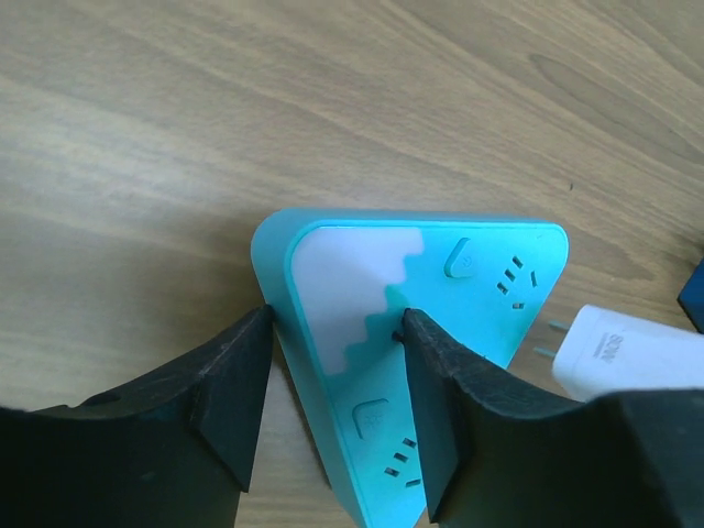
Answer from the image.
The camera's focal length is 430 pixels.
(1) To crop this photo so the teal power strip @ (341, 272) stays in but the white plug @ (612, 351) is cut off, which side should I trim from, left or right?
Solution: Right.
(2) Placing cropped thumbnails of the white plug @ (612, 351) and the teal power strip @ (341, 272) side by side in their original left-to-right order, which would be at the right end, the teal power strip @ (341, 272) or the white plug @ (612, 351)?
Solution: The white plug.
